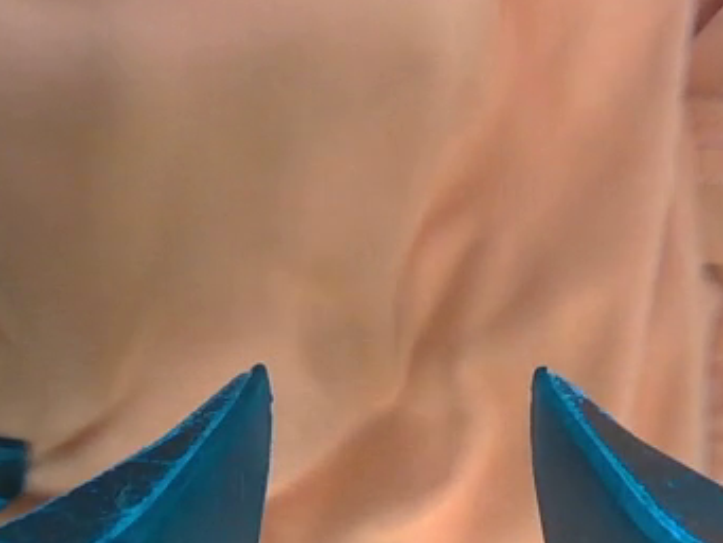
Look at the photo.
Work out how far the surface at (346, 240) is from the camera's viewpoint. 0.197 metres.
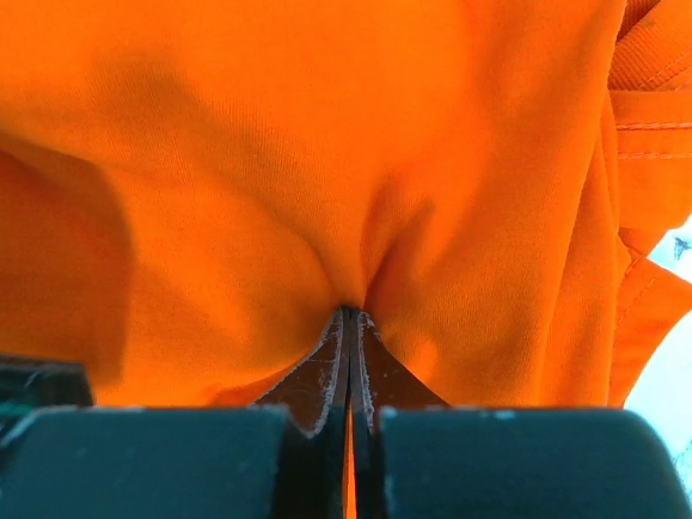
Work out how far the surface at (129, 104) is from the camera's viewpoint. 0.113 metres.
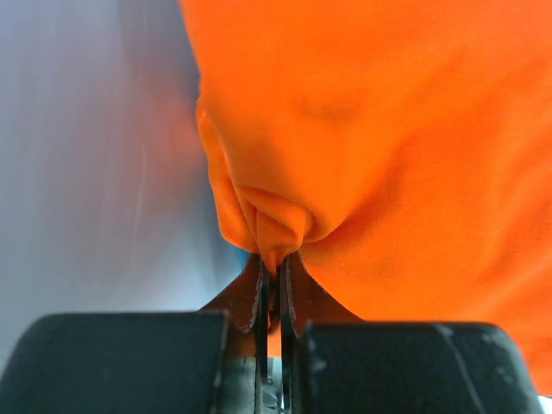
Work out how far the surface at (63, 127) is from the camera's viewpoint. 0.093 metres.
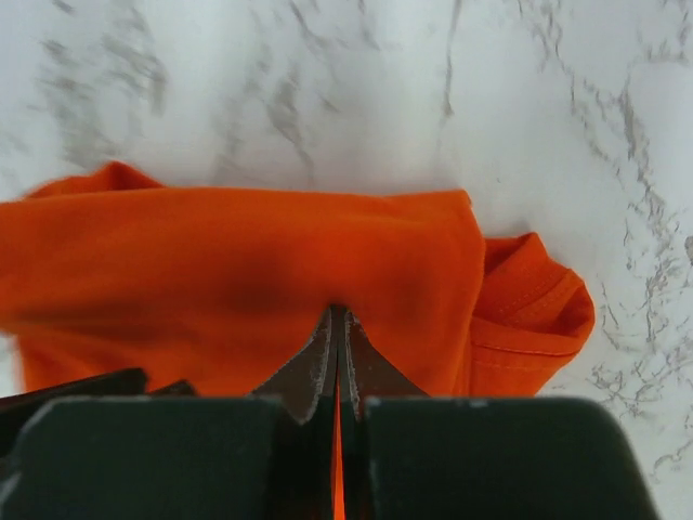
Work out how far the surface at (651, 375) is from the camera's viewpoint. 0.186 metres.
